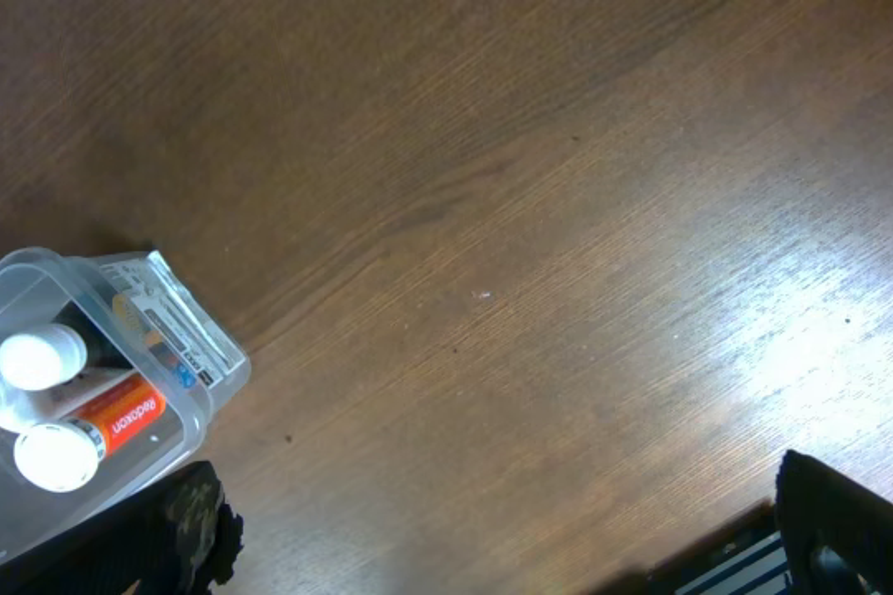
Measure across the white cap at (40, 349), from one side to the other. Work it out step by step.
Real size ≈ 3.0 cm
Edge pixels: (33, 328), (53, 386)
Size in pixels = √((53 − 33)² + (386 − 328)²) = 61 px
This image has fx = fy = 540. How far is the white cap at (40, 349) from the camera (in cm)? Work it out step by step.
Depth = focal length × real size ÷ size in pixels = 540 × 3.0 ÷ 61 = 26.6 cm
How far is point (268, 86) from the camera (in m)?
0.34
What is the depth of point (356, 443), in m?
0.39
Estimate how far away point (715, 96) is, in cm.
33.4
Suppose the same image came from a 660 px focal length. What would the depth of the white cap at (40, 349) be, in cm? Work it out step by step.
Depth = focal length × real size ÷ size in pixels = 660 × 3.0 ÷ 61 = 32.5 cm
